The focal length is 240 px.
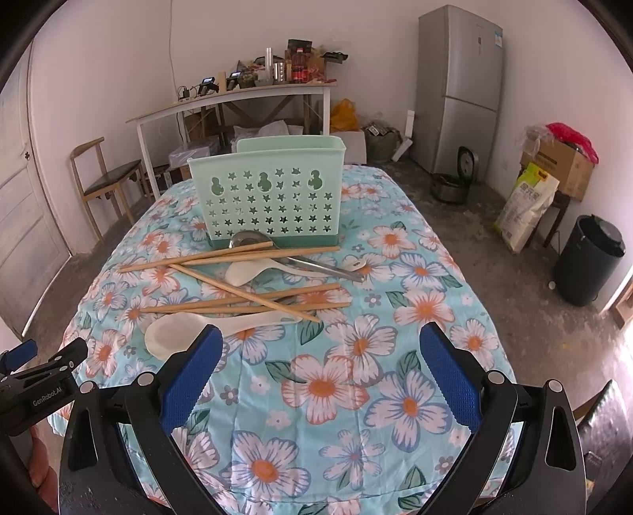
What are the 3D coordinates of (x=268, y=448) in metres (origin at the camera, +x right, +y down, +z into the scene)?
(-0.040, 0.137, 0.136)

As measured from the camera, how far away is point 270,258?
272 millimetres

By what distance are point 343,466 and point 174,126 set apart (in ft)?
8.478

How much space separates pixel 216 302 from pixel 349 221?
0.712 feet

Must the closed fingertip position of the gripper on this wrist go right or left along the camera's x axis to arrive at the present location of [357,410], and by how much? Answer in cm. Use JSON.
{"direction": "right", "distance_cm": 2.6}

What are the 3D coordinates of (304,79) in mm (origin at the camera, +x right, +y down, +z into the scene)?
(-110, -1095, 1176)

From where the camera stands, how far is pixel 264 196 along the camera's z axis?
0.265 m

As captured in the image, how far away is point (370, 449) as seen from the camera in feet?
0.446

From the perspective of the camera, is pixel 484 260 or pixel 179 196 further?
pixel 484 260

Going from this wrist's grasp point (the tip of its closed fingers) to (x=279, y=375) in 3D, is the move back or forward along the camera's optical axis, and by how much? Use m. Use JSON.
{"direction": "forward", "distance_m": 0.056}

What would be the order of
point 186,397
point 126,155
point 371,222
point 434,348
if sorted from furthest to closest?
point 126,155 > point 371,222 > point 434,348 > point 186,397

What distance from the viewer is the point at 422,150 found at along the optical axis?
1841 millimetres

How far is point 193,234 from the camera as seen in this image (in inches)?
12.62

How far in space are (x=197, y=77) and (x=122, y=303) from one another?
247.2cm

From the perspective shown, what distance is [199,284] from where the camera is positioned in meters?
0.255

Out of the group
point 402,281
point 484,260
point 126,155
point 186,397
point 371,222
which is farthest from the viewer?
point 126,155

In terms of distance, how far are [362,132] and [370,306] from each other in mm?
1831

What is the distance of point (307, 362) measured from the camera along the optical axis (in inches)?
7.73

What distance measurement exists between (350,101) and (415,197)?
1.057 m

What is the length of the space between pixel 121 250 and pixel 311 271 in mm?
336

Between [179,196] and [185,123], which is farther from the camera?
[185,123]

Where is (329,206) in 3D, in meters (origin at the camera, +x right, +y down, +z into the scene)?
(0.007, -0.064, 0.281)

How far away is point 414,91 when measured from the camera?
1.726 m

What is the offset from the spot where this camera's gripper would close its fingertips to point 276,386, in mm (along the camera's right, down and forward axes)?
(-39, 65, 48)

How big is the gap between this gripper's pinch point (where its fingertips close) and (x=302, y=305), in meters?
0.116

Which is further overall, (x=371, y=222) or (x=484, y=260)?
(x=484, y=260)

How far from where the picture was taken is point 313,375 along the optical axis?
187 millimetres
